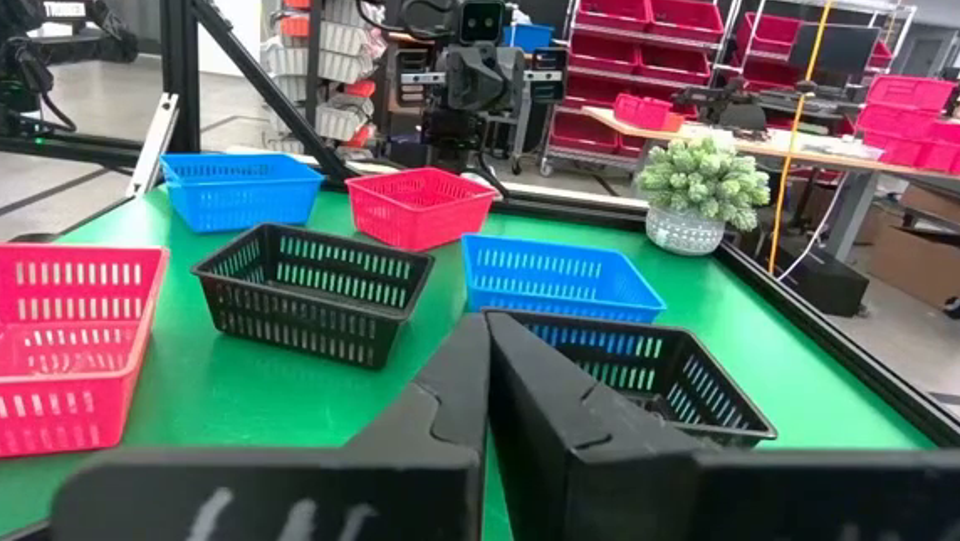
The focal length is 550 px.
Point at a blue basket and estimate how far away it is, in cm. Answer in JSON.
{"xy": [526, 274], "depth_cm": 49.5}
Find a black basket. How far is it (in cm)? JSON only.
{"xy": [333, 303], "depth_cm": 35.0}
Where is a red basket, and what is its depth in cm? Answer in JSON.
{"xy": [19, 345], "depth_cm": 34.4}
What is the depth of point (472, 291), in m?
0.390
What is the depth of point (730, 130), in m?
2.671
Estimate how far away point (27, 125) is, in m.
0.730
